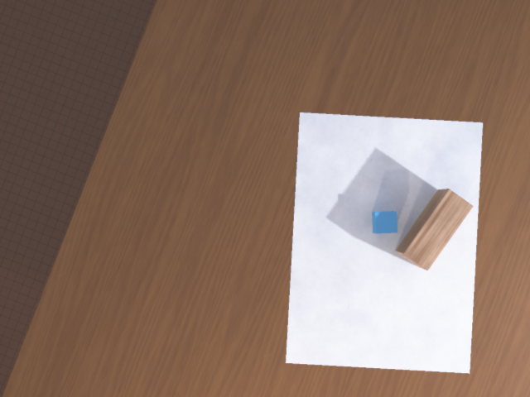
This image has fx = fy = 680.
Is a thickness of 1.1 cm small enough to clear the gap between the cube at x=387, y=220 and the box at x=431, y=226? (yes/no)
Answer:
yes
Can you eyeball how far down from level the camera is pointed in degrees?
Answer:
89
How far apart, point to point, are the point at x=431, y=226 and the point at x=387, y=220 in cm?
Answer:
6.1
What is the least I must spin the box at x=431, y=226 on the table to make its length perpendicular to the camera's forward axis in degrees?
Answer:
55
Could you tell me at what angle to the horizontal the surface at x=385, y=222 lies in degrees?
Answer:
0
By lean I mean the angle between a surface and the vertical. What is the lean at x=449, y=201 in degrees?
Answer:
90
